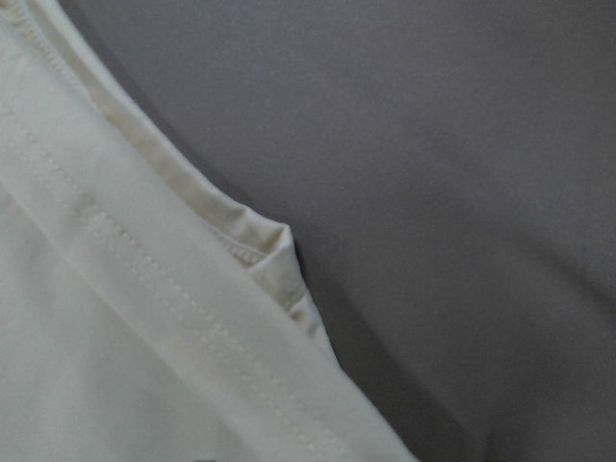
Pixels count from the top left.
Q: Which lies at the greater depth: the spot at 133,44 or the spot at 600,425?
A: The spot at 133,44 is further.
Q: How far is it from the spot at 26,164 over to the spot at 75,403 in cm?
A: Straight line: 8.3 cm.
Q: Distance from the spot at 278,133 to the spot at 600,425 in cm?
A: About 13.7 cm apart.
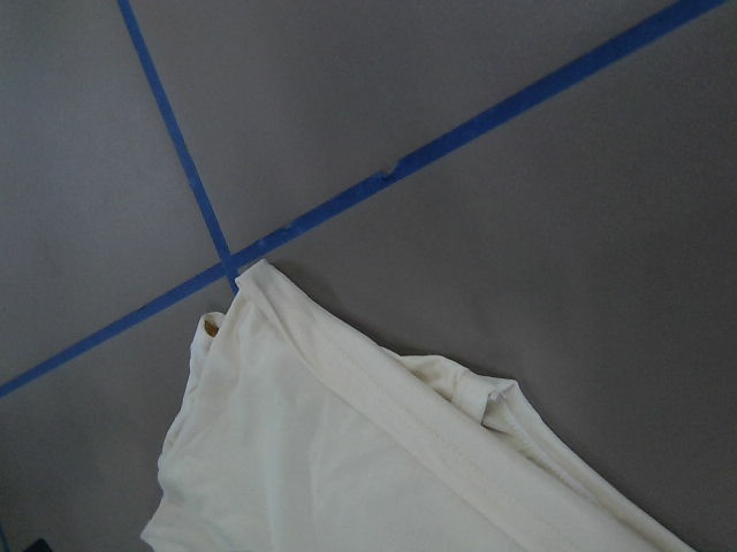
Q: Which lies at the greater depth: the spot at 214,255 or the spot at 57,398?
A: The spot at 57,398 is further.
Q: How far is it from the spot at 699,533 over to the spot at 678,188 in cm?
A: Straight line: 15.7 cm.
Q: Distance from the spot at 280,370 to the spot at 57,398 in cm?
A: About 25.0 cm apart.
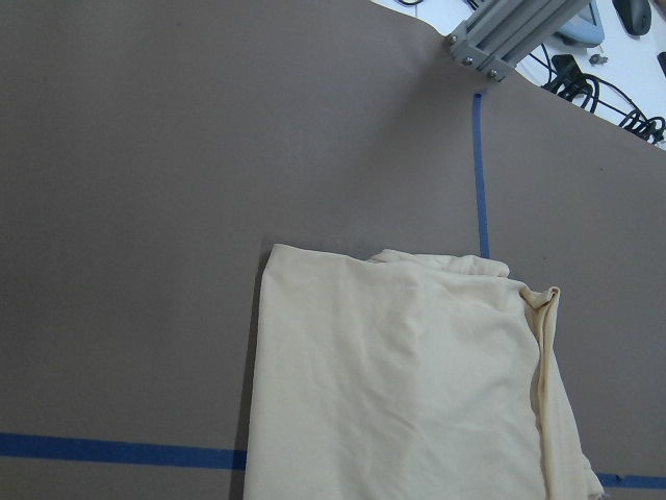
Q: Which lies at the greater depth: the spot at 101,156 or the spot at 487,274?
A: The spot at 487,274 is further.
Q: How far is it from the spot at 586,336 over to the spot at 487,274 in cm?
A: Straight line: 12.9 cm.
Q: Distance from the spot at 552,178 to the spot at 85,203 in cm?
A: About 42.9 cm apart.
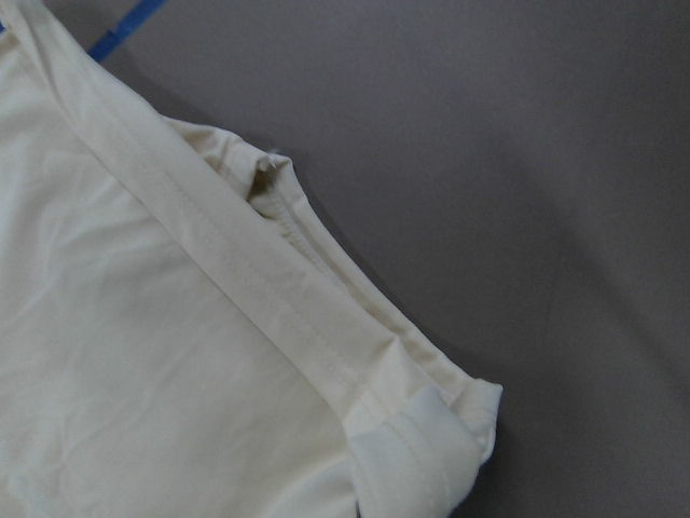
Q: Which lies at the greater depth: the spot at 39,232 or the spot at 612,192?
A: The spot at 39,232 is further.
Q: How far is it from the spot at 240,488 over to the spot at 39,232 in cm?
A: Straight line: 16.5 cm.
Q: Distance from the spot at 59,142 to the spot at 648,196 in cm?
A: About 27.9 cm apart.
